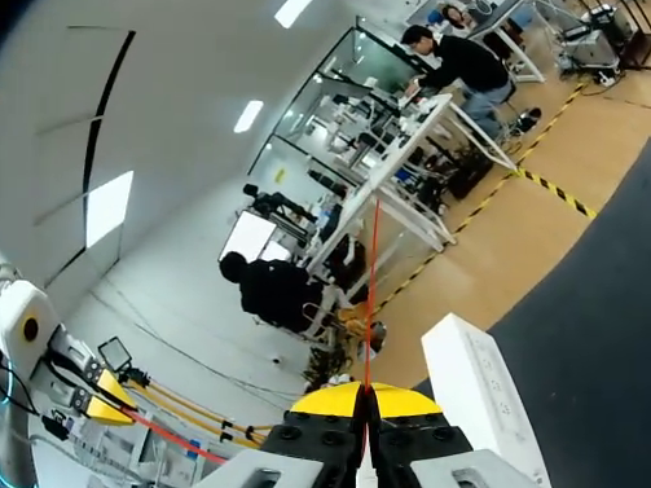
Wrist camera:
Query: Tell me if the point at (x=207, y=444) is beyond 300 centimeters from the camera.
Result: no
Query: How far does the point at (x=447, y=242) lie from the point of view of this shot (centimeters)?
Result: 193.4 centimeters
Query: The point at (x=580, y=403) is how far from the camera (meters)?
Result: 0.163 meters
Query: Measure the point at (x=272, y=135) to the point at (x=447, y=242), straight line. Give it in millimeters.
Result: 4788 millimeters
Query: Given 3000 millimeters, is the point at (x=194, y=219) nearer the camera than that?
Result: no
